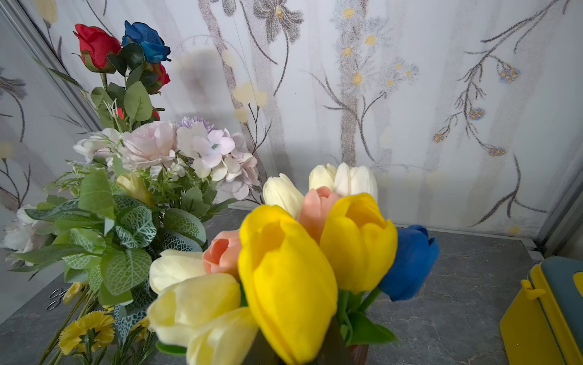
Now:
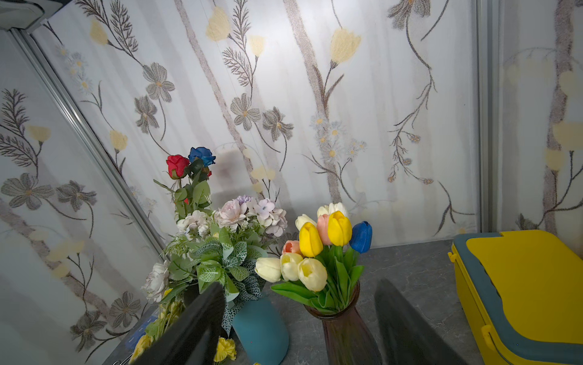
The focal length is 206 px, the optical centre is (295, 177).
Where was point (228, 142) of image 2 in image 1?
[200, 34]
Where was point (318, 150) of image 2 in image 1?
[336, 69]
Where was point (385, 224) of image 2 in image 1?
[407, 199]
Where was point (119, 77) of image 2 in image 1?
out of view
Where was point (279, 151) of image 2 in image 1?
[276, 63]
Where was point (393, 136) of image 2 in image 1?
[471, 63]
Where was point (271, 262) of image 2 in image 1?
[182, 270]
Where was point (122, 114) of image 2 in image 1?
out of view
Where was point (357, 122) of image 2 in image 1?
[416, 24]
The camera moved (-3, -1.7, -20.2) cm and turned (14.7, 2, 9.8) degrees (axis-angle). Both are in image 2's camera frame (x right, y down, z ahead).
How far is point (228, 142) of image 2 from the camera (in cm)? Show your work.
In image 1: (200, 34)
Lens distortion: small, but non-square pixels can throw off triangulation
Depth ≈ 68.6 cm
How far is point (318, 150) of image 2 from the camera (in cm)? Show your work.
In image 1: (336, 69)
Lens distortion: small, but non-square pixels can throw off triangulation
Depth ≈ 63.5 cm
